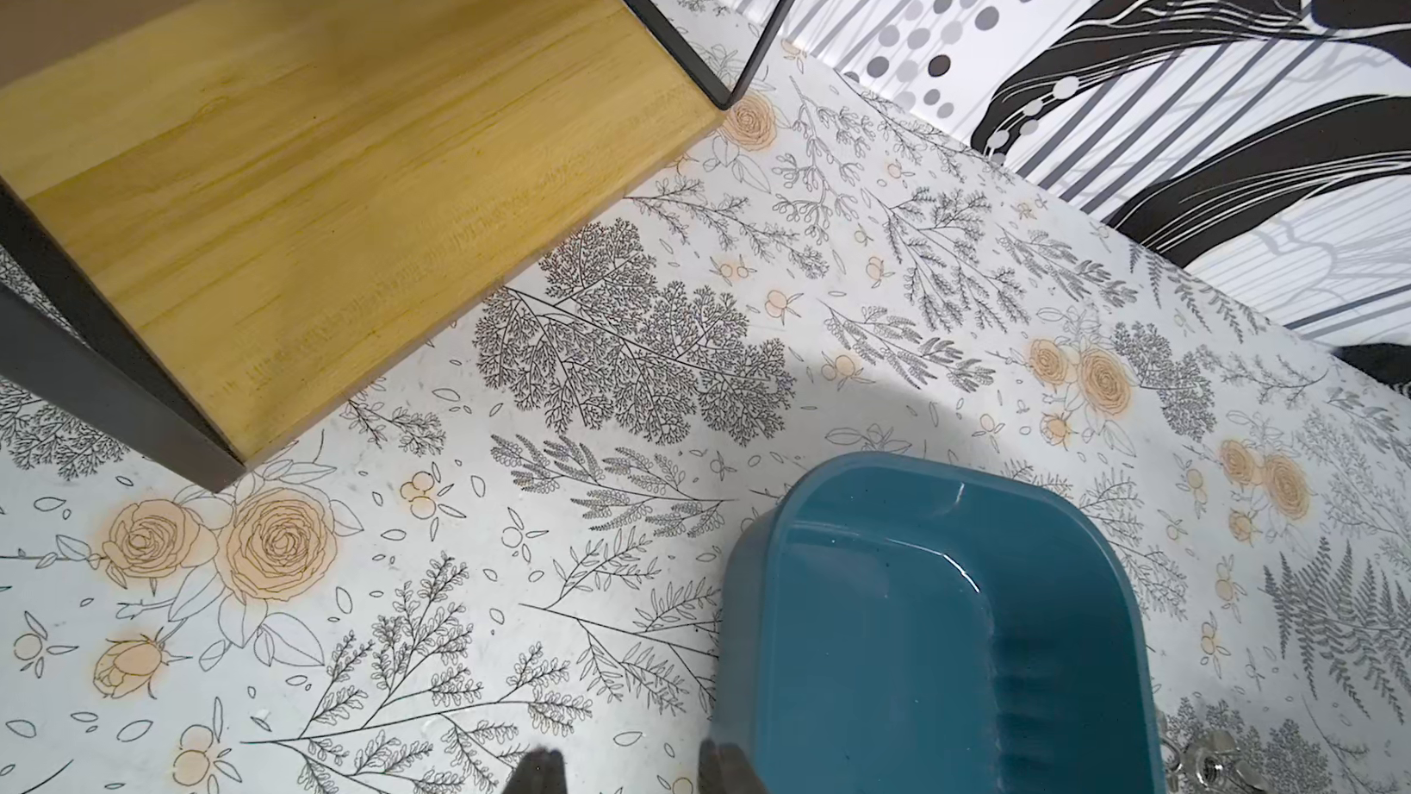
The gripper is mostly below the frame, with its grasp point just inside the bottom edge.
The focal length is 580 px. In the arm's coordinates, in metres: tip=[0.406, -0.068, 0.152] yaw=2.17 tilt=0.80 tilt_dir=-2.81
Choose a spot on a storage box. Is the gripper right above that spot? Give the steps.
Storage box: at (904, 637)
Spot straight below the gripper: (526, 689)
Offset right in the picture ≈ 0.170 m
Offset up in the picture ≈ 0.017 m
Picture right, in the arm's axes = (cos(yaw), sin(yaw)) = (cos(2.17), sin(2.17)) = (-0.564, 0.826)
Picture up, in the arm's axes = (-sin(yaw), cos(yaw)) = (-0.826, -0.564)
Move = offset right · picture right + offset up · picture up = 0.170 · (-0.564, 0.826) + 0.017 · (-0.826, -0.564) = (-0.110, 0.131) m
Target = tip + move = (0.406, -0.068) + (-0.110, 0.131) = (0.296, 0.063) m
Distance to move = √((-0.110)² + 0.131²) = 0.171 m
Lined up (within 0.02 m)? 0.171 ≥ 0.02, so no
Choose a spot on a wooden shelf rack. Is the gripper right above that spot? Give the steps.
Wooden shelf rack: at (323, 189)
Spot straight below the gripper: (526, 689)
Offset right in the picture ≈ -0.094 m
Offset up in the picture ≈ 0.184 m
Picture right, in the arm's axes = (cos(yaw), sin(yaw)) = (cos(2.17), sin(2.17)) = (-0.564, 0.826)
Picture up, in the arm's axes = (-sin(yaw), cos(yaw)) = (-0.826, -0.564)
Move = offset right · picture right + offset up · picture up = -0.094 · (-0.564, 0.826) + 0.184 · (-0.826, -0.564) = (-0.099, -0.181) m
Target = tip + move = (0.406, -0.068) + (-0.099, -0.181) = (0.307, -0.249) m
Distance to move = √((-0.099)² + (-0.181)²) = 0.206 m
Lined up (within 0.02 m)? 0.206 ≥ 0.02, so no
